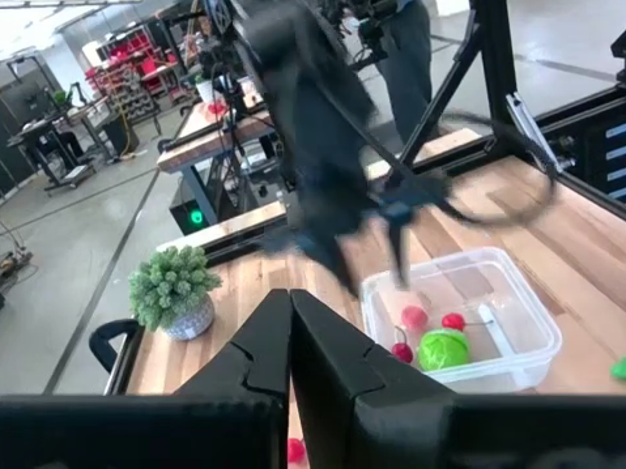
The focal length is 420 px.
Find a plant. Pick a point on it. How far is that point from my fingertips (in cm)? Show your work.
Where the fingertips would meet: pixel (295, 311), depth ≈ 11.0 cm
Plant: pixel (170, 281), depth ≈ 61.4 cm
Ahead = object depth - fingertip depth = 61.4 - 11.0 = 50.4 cm
Right of the fingertips ≈ -13.5 cm
Down from the fingertips ≈ 4.5 cm
Straight-line distance = √(ahead² + right² + down²) = √(50.4² + (-13.5)² + 4.5²) = 52.4 cm
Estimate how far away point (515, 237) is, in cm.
57.5
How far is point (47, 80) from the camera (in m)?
4.743
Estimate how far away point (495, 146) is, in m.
0.735
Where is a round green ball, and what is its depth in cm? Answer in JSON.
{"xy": [443, 345], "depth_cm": 43.4}
